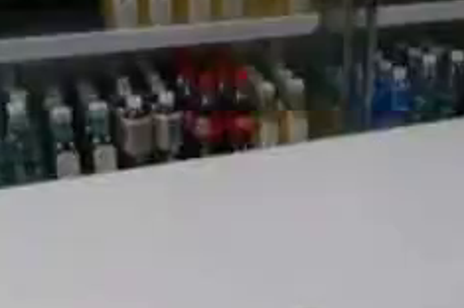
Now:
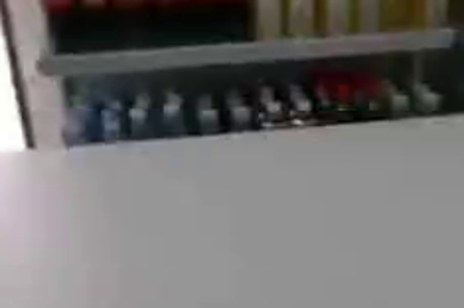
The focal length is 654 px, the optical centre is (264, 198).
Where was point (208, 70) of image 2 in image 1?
[56, 61]
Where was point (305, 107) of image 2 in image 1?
[167, 99]
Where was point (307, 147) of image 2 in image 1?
[224, 182]
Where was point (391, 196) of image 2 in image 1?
[343, 247]
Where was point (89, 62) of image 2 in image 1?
out of view
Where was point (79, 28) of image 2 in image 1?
out of view
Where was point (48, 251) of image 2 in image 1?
out of view
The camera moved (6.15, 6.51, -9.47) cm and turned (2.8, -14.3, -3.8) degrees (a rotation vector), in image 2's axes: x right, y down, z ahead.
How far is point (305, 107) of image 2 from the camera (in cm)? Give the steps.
Match in image 1: (167, 99)
Lens distortion: small
Corrected for the turn = (167, 99) rotated by (-2.8, 14.3, 3.8) degrees = (337, 131)
Parallax in x = 337 - 305 = 32 px
Pixels from centre = 337 - 264 = 73 px
Depth = (focal length · move right - pixels from centre · move ahead) / parallax = (654 · 6.15 - 73 · (-9.47)) / 32 = (4022.1 - (-691.31)) / 32 = 4713.41 / 32 = 147.3 cm
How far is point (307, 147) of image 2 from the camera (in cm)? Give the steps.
Match in image 1: (224, 182)
Lens distortion: small
Corrected for the turn = (224, 182) rotated by (-2.8, 14.3, 3.8) degrees = (389, 217)
Parallax in x = 389 - 307 = 82 px
Pixels from centre = 389 - 264 = 125 px
Depth = (focal length · move right - pixels from centre · move ahead) / parallax = (654 · 6.15 - 125 · (-9.47)) / 82 = (4022.1 - (-1183.75)) / 82 = 5205.85 / 82 = 63.5 cm
